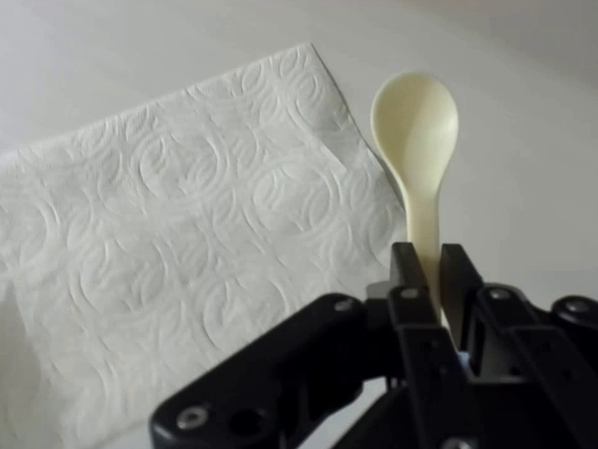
- Which is the more faraway one, the cream spoon at (x=415, y=130) or the surface at (x=42, y=416)?
- the surface at (x=42, y=416)
